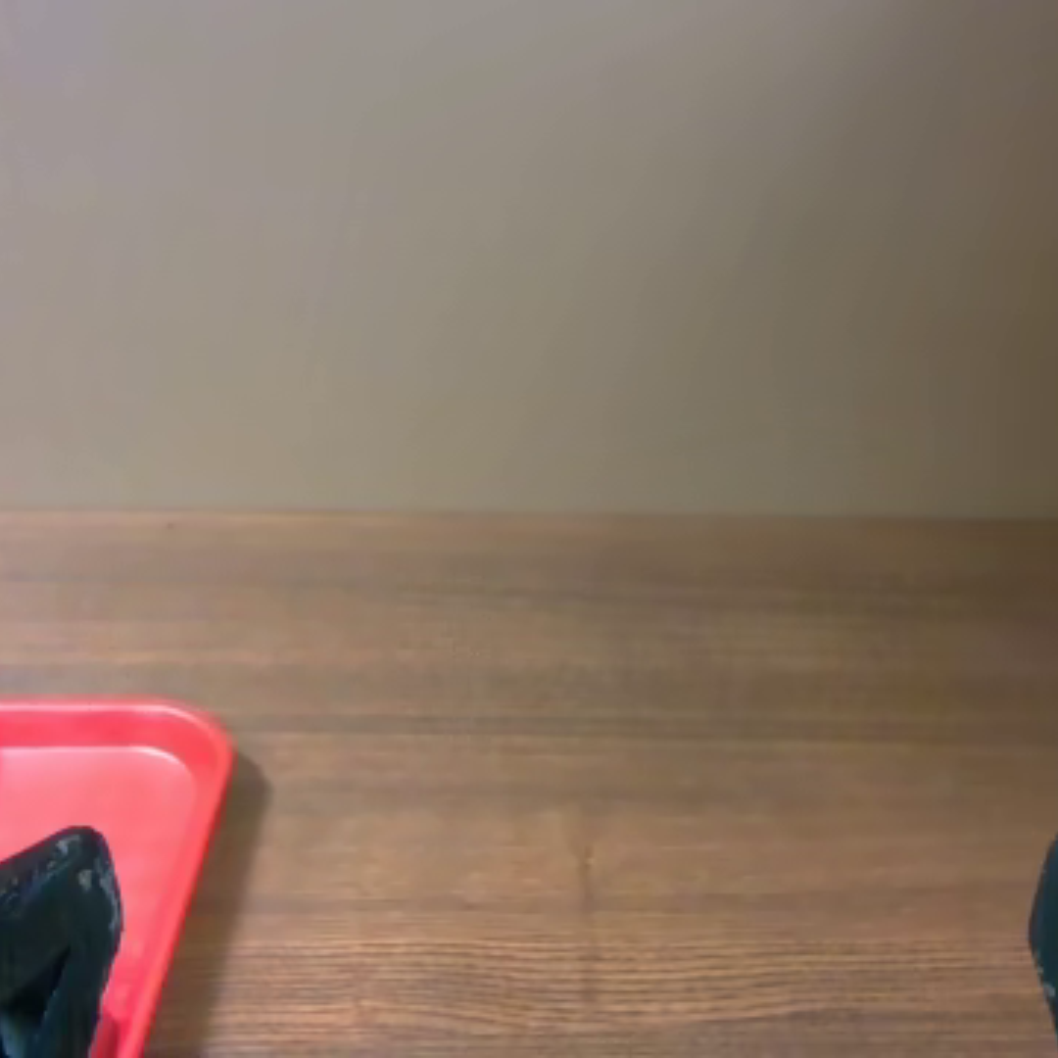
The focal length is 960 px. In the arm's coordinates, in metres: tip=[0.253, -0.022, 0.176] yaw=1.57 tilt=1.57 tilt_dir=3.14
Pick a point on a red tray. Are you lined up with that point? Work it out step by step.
Red tray: pixel (57, 768)
Going straight down, the gripper lands: below the image
Gap right in the image: about -0.192 m
Gap up in the image: about 0.227 m
Image right, in the arm's axes = (cos(yaw), sin(yaw)) = (cos(1.57), sin(1.57)) = (0.001, 1.000)
Image up, in the arm's axes = (-sin(yaw), cos(yaw)) = (-1.000, 0.001)
Move = gap right * image right + gap up * image up = -0.192 * (0.001, 1.000) + 0.227 * (-1.000, 0.001) = (-0.227, -0.192) m
Target = tip + move = (0.253, -0.022) + (-0.227, -0.192) = (0.026, -0.214) m
Length of the move = sqrt((-0.227)^2 + (-0.192)^2) = 0.297 m
Lined up (within 0.02 m)? 0.297 >= 0.02, so no
